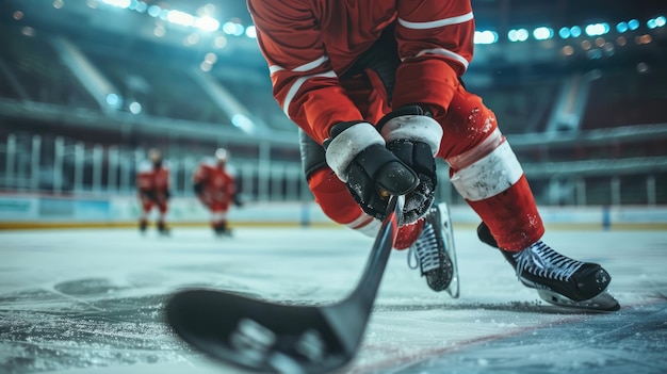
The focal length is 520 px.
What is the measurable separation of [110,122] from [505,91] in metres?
10.8

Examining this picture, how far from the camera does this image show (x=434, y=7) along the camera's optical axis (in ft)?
3.97

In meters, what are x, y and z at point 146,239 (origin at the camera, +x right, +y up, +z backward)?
(-2.03, -0.57, -5.62)

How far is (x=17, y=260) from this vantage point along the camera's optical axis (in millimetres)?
2691

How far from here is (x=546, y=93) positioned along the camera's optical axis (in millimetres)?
14914

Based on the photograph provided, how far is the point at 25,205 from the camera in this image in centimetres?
709

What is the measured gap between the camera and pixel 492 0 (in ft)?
35.2

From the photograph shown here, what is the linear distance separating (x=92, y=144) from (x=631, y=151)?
11.6 meters

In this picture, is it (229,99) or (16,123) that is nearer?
(16,123)

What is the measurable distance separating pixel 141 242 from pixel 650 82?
1243 cm

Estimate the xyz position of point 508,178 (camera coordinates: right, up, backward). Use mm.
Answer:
(417, 20, -1231)

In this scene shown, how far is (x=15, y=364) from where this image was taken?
77cm

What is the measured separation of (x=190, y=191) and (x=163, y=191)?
3.73 metres

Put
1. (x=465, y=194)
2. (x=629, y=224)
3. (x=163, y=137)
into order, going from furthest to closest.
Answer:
1. (x=163, y=137)
2. (x=629, y=224)
3. (x=465, y=194)

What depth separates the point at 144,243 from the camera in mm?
4715

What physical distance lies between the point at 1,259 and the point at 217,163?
4358 mm

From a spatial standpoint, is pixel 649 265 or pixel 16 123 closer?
pixel 649 265

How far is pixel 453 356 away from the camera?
0.79m

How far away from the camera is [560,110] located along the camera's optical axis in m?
13.8

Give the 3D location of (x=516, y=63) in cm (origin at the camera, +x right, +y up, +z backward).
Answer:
(530, 359, -1500)

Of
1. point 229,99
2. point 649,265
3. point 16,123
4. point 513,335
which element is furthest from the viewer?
point 229,99

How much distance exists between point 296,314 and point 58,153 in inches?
384
